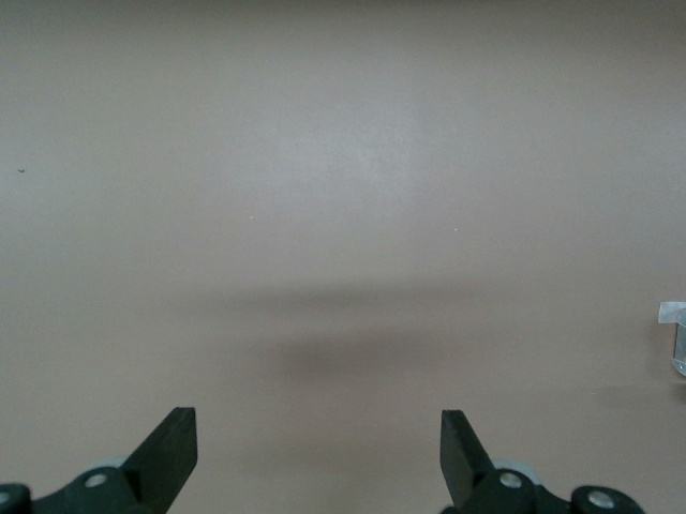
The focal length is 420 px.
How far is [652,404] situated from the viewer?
58.9cm

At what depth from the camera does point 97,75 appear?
21.20 inches

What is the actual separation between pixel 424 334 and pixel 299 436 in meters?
0.231

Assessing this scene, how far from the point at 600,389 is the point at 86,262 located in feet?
2.433

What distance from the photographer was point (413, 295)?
571 mm

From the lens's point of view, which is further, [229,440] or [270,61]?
[229,440]

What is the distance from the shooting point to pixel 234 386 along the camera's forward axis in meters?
0.585

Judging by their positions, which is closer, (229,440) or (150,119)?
(150,119)

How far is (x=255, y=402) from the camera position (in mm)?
587

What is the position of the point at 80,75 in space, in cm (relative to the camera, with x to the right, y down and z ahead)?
(-34.7, -24.4, 53.8)

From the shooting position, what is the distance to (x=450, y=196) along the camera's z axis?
55.7cm

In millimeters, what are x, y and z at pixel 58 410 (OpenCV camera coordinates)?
(-411, 213, 588)

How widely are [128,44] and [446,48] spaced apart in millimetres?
413

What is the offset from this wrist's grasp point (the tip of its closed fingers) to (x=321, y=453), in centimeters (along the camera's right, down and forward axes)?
(-2.6, 21.4, 43.1)

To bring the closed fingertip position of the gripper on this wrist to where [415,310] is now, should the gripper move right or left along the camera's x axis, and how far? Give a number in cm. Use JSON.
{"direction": "right", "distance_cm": 10.5}

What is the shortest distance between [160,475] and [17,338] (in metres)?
0.611

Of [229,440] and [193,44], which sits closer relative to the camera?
[193,44]

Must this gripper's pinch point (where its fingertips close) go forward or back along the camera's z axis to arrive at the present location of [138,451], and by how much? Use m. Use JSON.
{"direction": "back", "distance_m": 0.046}

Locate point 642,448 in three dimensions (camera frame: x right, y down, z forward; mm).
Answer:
(428, 270, 595)

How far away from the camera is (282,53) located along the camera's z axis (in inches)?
21.10

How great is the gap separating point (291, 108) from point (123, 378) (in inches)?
17.37

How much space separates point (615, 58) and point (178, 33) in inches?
22.43

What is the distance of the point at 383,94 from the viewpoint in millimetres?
542

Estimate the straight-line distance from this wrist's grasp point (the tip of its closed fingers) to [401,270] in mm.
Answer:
415

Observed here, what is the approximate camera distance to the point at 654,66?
0.539 m
